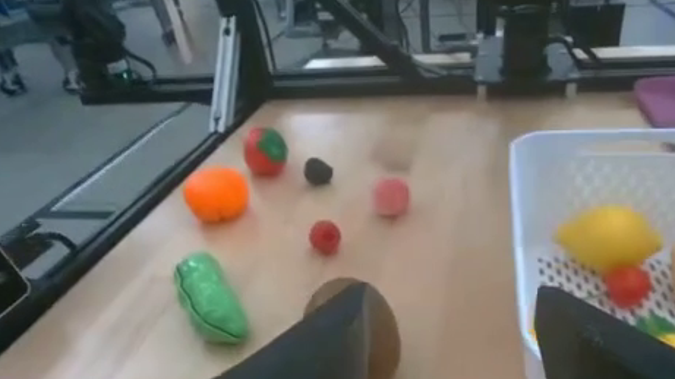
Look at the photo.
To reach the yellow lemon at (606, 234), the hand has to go right.
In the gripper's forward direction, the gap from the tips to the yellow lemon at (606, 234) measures eighteen centimetres.
